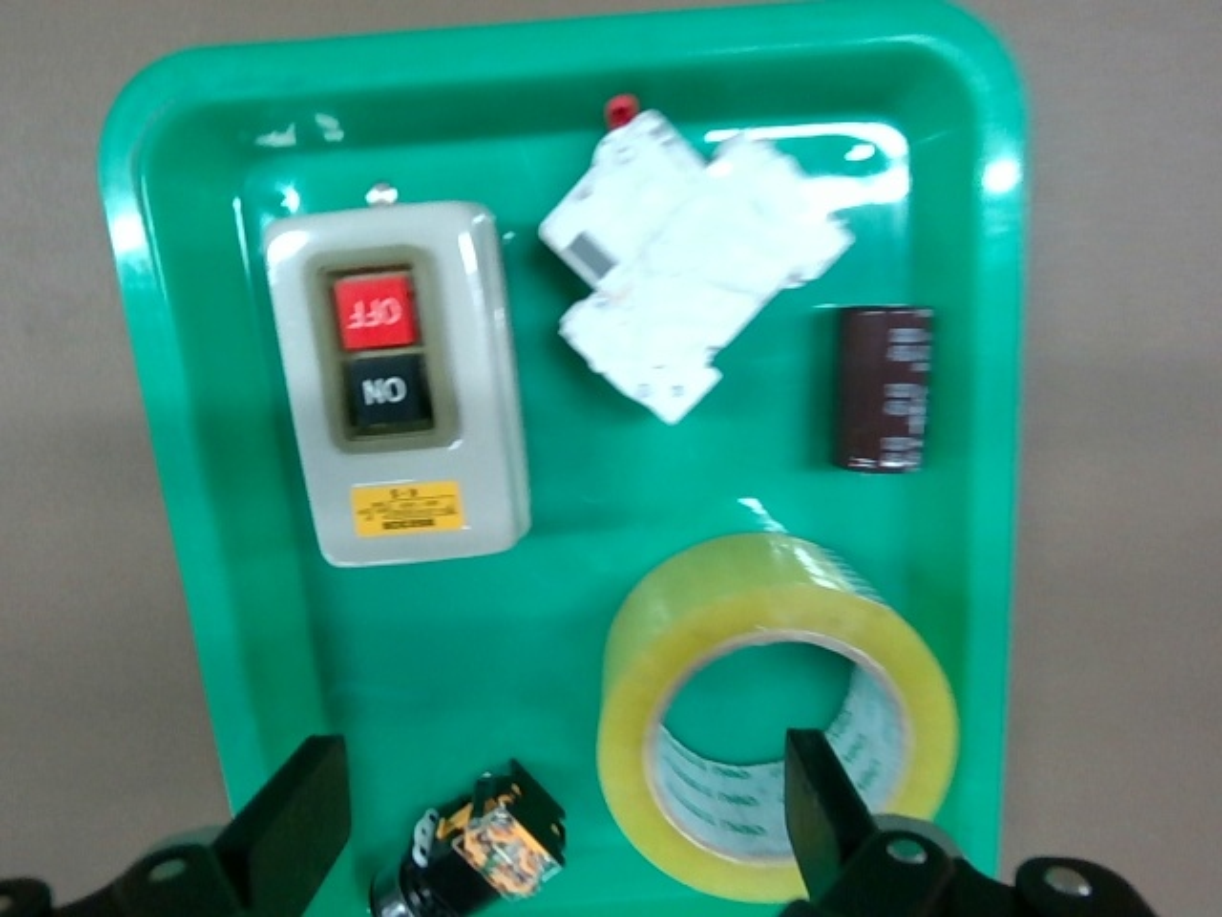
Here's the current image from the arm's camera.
- Give your best guess for how wide the switch box @ (x=388, y=295) is. In cm, please. Roughly is fine. Return JSON.
- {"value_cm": 6}
- Next: overall length of the switch box @ (x=388, y=295). In cm, please. Roughly is fine. Return JSON.
- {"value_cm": 9}
